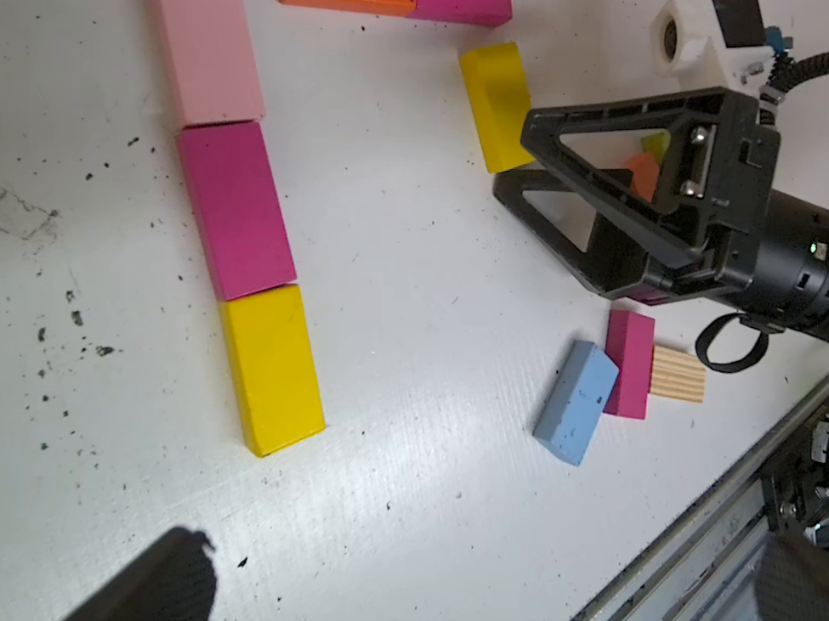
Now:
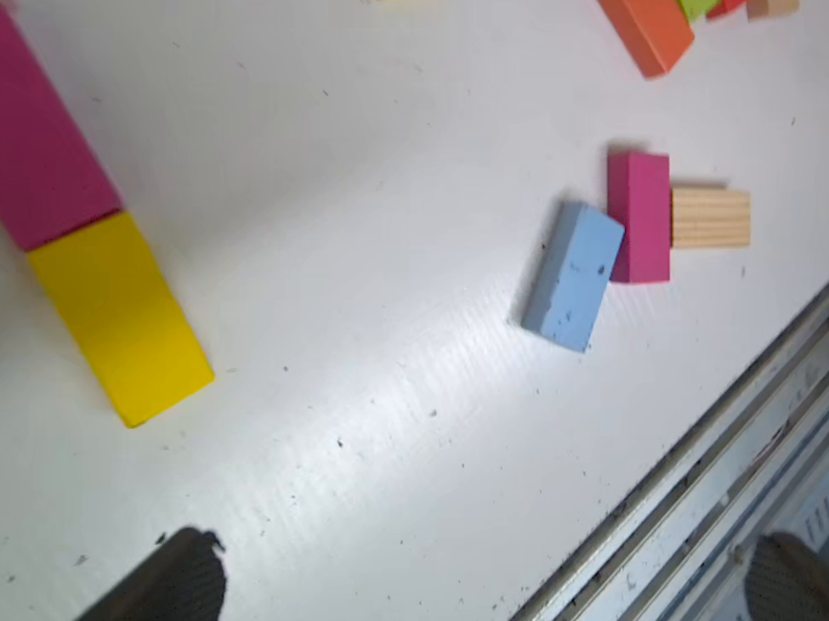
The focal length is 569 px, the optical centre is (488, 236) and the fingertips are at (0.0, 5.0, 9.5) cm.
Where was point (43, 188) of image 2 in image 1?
[248, 257]
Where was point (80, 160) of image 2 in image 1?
[279, 243]
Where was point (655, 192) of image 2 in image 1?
[643, 345]
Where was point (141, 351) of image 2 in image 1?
[280, 395]
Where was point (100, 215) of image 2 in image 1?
[281, 285]
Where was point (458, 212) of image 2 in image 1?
[504, 333]
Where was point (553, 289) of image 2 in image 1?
[563, 408]
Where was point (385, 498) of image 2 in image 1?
[410, 563]
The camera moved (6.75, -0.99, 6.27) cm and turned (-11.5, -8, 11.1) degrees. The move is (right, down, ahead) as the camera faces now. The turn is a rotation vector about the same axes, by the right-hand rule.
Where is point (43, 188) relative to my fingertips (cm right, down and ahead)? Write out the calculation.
Match in image 1: (248, 257)
Lens distortion: small
With the camera's turn undone = (248, 257) rotated by (11.5, 8, -11.1) degrees = (333, 181)
Shift in x = 333 - 43 = 290 px
Pixels from centre = 333 - 488 = -155 px
Depth = (focal length * move right - pixels from centre * move ahead) / shift = (569 * 6.75 - (-155) * 6.27) / 290 = (3840.75 - (-971.85)) / 290 = 4812.6 / 290 = 16.6 cm
Right of the camera = (x - centre x) * depth / focal length = (43 - 488) * 16.6 / 569 = -13.0 cm
Down from the camera = (y - centre y) * depth / focal length = (188 - 236) * 16.6 / 569 = -1.4 cm
Offset = (right, down, depth) - fingertips = (-13.0, -1.4, 16.6) - (0.0, 5.0, 9.5) = (-13.0, -6.4, 7.1) cm
Between the fingers? no
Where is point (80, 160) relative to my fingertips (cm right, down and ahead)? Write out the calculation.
Match in image 1: (279, 243)
Lens distortion: small
With the camera's turn undone = (279, 243) rotated by (11.5, 8, -11.1) degrees = (357, 162)
Shift in x = 357 - 80 = 277 px
Pixels from centre = 357 - 488 = -131 px
Depth = (focal length * move right - pixels from centre * move ahead) / shift = (569 * 6.75 - (-131) * 6.27) / 277 = (3840.75 - (-821.37)) / 277 = 4662.12 / 277 = 16.8 cm
Right of the camera ~ -12.1 cm
Down from the camera ~ -2.1 cm
Offset = (right, down, depth) - fingertips = (-12.1, -2.1, 16.8) - (0.0, 5.0, 9.5) = (-12.1, -7.1, 7.3) cm
Between the fingers? no
